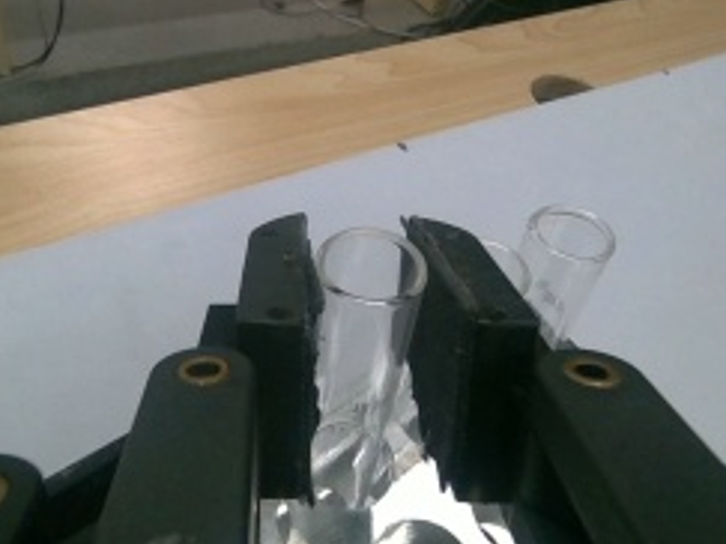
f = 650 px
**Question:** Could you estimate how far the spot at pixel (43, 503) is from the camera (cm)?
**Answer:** 5.8

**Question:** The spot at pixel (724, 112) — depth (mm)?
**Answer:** 391

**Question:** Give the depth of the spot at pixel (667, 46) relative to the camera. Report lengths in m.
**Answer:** 0.478

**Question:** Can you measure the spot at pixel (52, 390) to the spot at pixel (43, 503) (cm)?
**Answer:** 15.6

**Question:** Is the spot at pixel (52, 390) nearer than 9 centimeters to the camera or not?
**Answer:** No

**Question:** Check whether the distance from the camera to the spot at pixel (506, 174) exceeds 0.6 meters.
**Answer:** No

